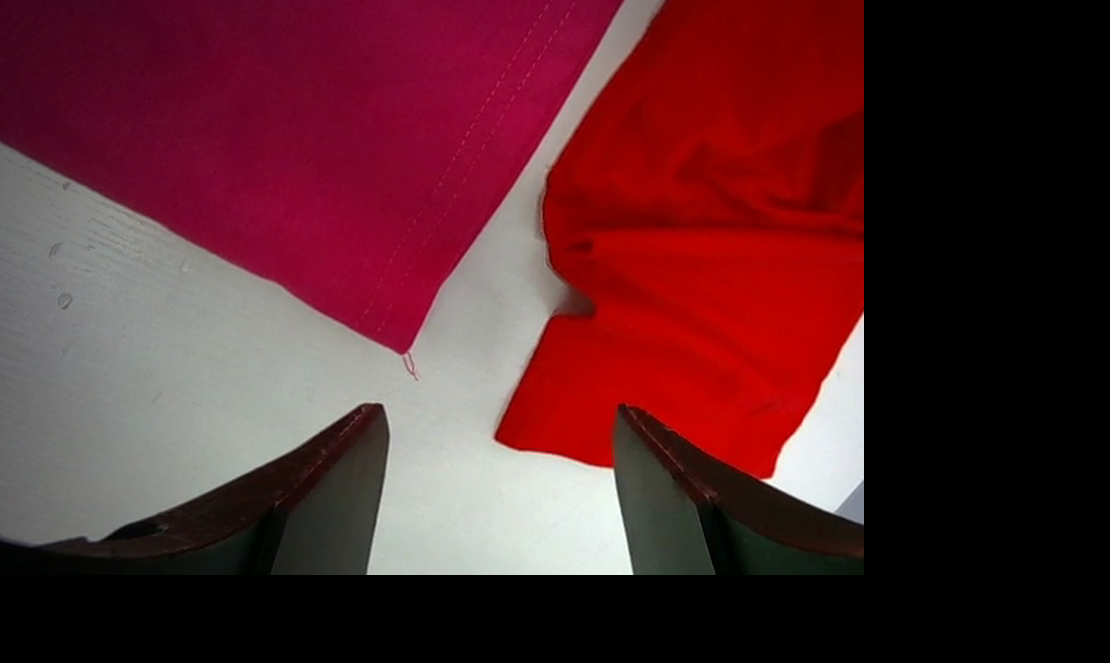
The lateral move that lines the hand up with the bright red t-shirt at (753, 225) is 9.8 centimetres right.
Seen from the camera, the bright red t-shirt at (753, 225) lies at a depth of 23.7 centimetres.
